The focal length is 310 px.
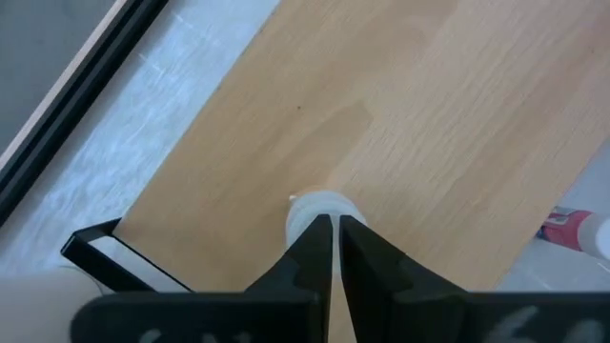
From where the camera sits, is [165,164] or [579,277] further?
[579,277]

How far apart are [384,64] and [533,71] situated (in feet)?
0.282

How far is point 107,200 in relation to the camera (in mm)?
321

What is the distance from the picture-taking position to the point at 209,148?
0.172m

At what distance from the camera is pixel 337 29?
6.68 inches

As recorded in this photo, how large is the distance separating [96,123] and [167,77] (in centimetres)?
8.7

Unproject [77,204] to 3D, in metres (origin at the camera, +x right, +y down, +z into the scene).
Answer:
(-0.241, 0.031, 0.320)

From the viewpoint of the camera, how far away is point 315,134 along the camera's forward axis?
0.172 m

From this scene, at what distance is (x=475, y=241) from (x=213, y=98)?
0.170 m

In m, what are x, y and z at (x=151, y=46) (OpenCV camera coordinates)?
(-0.161, -0.132, 0.314)

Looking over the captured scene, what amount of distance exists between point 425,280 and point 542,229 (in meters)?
0.336

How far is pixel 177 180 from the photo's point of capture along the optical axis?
0.172 metres

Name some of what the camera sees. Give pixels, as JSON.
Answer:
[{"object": "small white bottle", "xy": [319, 211]}]

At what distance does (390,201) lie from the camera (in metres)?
0.175

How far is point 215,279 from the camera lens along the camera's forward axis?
0.176 metres

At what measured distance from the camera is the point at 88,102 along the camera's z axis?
313mm

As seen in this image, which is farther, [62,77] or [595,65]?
[62,77]

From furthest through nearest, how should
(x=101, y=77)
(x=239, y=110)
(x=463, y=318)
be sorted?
(x=101, y=77) > (x=239, y=110) > (x=463, y=318)
